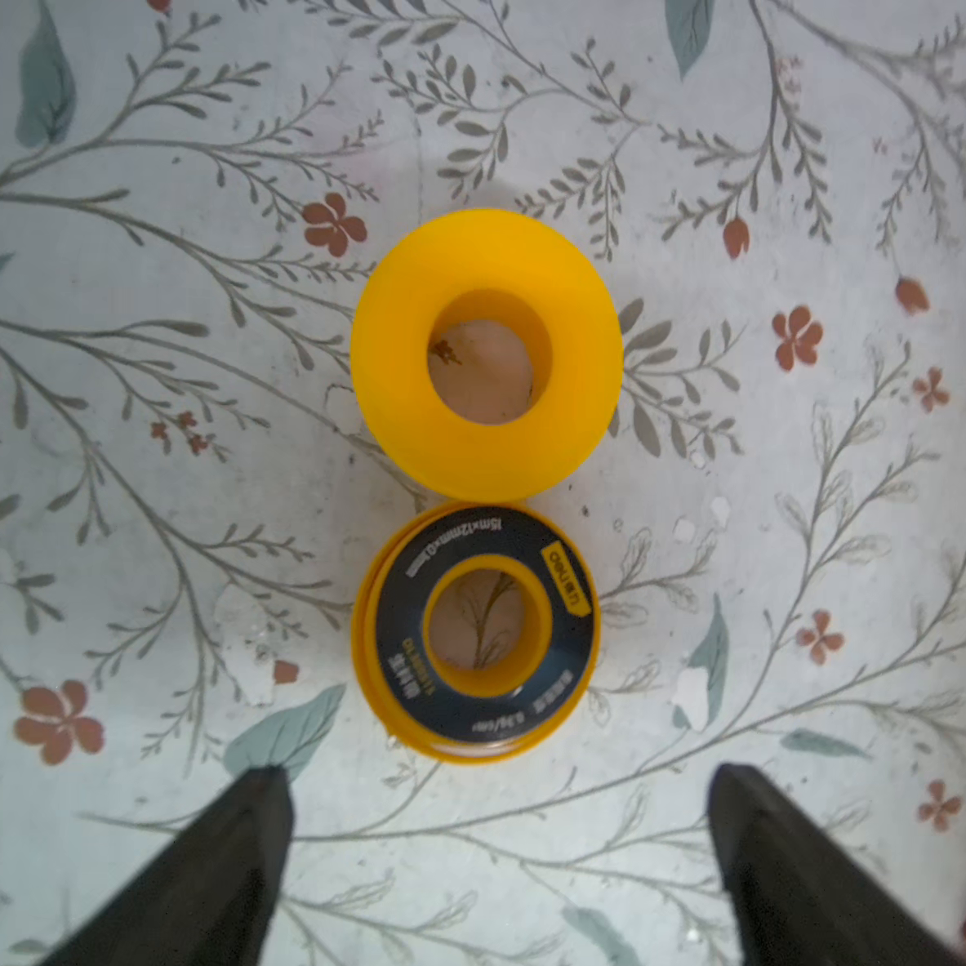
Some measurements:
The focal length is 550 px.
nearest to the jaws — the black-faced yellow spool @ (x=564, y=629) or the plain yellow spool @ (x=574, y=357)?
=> The black-faced yellow spool.
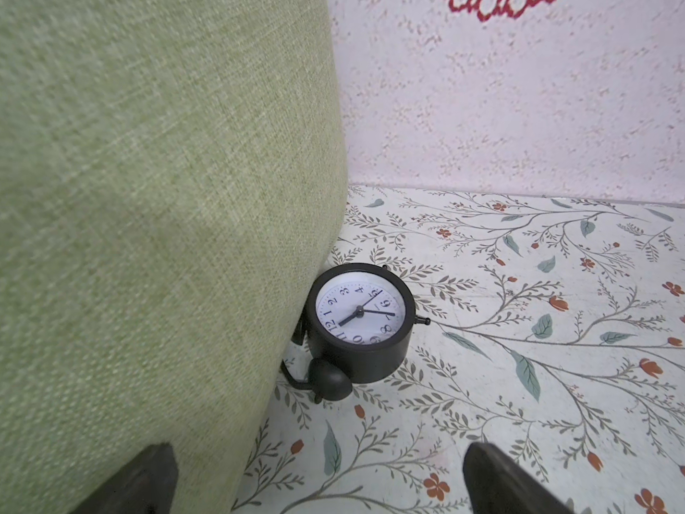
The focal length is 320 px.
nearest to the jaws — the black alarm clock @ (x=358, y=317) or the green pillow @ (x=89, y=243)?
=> The green pillow.
